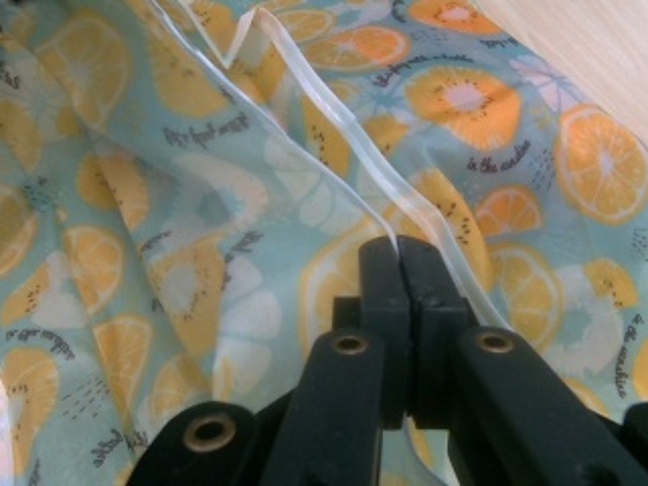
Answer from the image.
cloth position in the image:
(371,217)
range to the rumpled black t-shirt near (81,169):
Not in frame.
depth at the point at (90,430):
0.17 meters.
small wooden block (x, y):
Small wooden block not found.
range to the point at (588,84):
0.26 meters.
